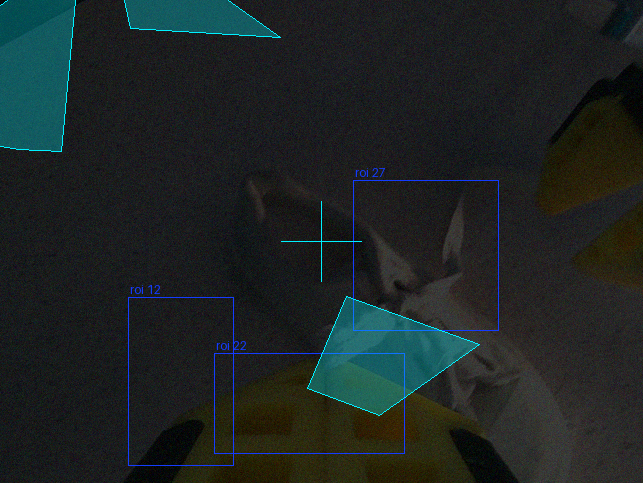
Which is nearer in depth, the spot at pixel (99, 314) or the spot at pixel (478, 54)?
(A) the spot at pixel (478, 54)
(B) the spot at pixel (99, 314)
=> B
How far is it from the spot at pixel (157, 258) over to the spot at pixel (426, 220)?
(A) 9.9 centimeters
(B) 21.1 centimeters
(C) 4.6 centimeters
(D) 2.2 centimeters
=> B
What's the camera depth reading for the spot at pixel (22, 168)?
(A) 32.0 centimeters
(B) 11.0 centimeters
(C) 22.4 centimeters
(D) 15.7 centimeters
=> A
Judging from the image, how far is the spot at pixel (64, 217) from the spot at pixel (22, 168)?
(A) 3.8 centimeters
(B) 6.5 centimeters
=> B
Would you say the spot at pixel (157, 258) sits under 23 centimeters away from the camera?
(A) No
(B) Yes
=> A
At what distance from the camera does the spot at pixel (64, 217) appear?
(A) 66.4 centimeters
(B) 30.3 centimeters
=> B
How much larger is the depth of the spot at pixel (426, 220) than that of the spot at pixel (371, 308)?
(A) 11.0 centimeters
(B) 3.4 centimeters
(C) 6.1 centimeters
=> A
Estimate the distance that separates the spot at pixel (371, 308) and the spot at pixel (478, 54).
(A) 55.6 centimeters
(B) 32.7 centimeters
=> B
